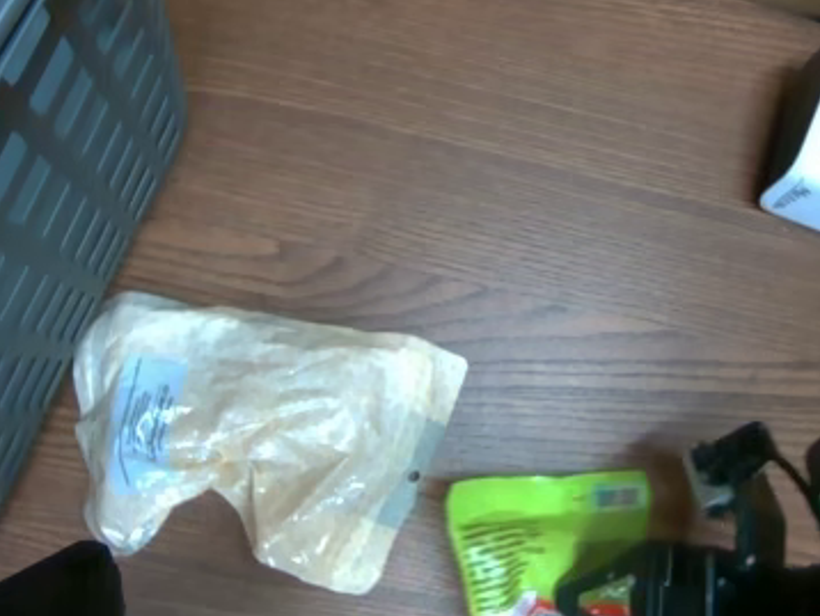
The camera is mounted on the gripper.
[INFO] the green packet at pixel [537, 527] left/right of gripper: Right
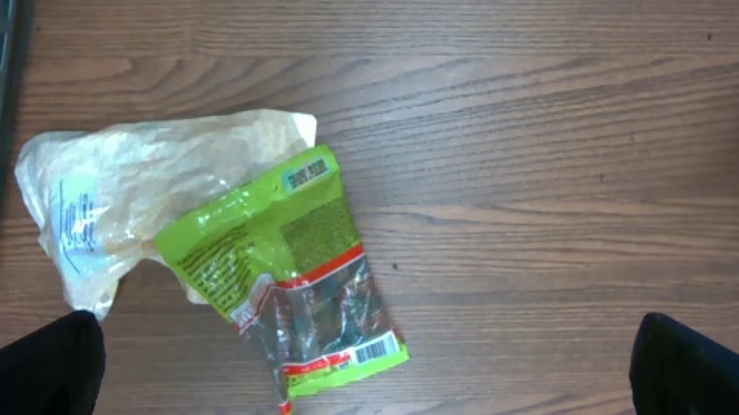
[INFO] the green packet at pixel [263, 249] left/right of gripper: Left
